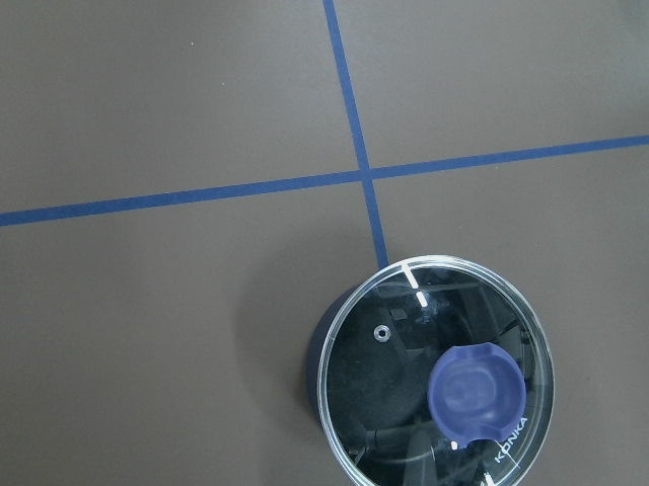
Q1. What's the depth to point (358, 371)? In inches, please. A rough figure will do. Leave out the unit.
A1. 16

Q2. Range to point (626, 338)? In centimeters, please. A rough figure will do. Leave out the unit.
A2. 46

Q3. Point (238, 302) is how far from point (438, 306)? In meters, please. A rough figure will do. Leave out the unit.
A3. 0.17

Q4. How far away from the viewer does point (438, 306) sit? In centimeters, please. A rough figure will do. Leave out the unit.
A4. 41

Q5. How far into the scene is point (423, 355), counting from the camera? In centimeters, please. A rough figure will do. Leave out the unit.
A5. 41

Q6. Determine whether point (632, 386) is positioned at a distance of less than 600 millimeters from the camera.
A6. Yes

